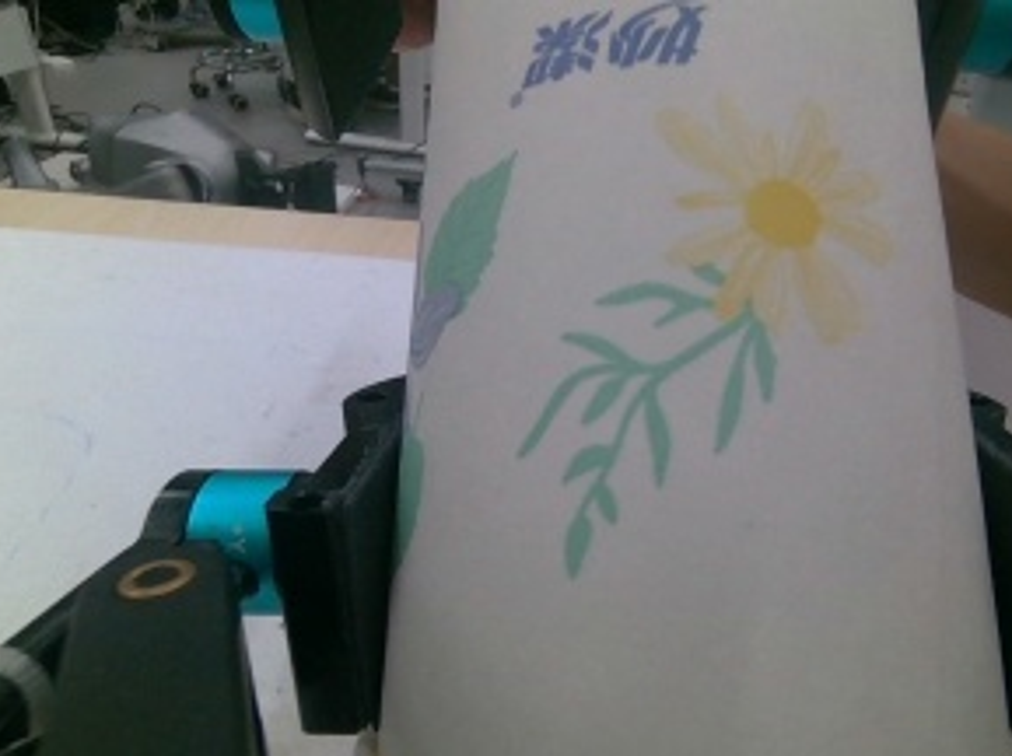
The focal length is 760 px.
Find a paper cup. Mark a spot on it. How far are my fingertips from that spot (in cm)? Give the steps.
Where the fingertips would meet: at (660, 470), depth ≈ 11.4 cm
Paper cup: at (695, 635), depth ≈ 6.5 cm
Ahead = object depth - fingertip depth = 6.5 - 11.4 = -4.9 cm
Right of the fingertips ≈ -0.1 cm
Down from the fingertips ≈ 1.1 cm
Total distance = √(ahead² + right² + down²) = √((-4.9)² + (-0.1)² + 1.1²) = 5.0 cm
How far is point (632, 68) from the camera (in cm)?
7.4
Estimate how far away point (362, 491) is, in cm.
7.9
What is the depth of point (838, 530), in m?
0.067
